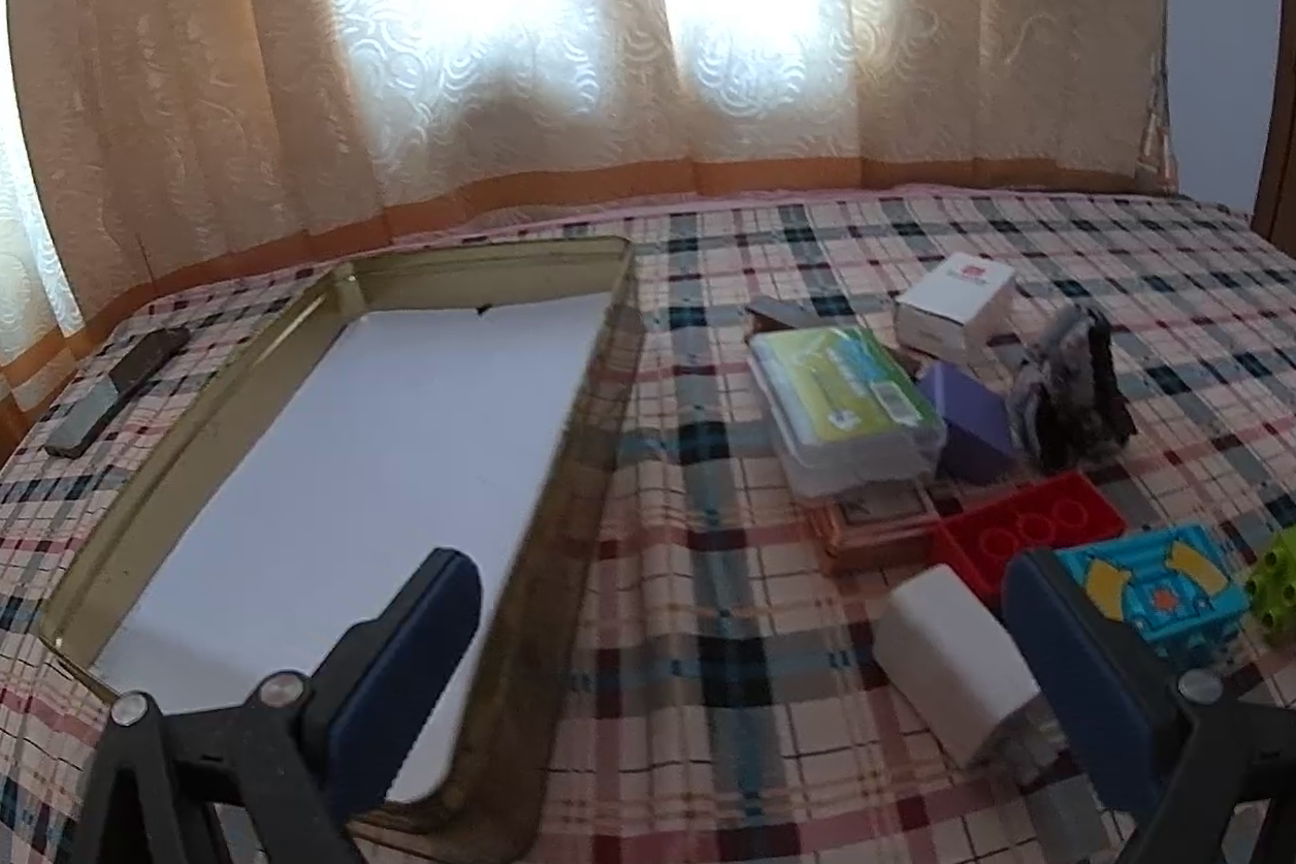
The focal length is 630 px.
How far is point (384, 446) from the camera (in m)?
0.256
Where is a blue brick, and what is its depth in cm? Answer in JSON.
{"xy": [1147, 594], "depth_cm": 14.9}
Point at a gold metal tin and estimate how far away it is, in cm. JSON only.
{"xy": [560, 453], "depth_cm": 18.4}
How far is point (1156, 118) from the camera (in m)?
0.555
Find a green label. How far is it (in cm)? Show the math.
Pixel: (847, 405)
Endpoints: (770, 420), (922, 396)
Span in pixels = sqrt((922 - 770)**2 + (420 - 396)**2) = 154 px
Actual span ~ 5.3 cm
Depth = focal length * actual span / span in pixels = 630 * 5.3 / 154 = 21.7 cm
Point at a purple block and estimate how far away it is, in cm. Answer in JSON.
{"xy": [968, 419], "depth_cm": 22.7}
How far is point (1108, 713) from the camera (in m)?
0.065
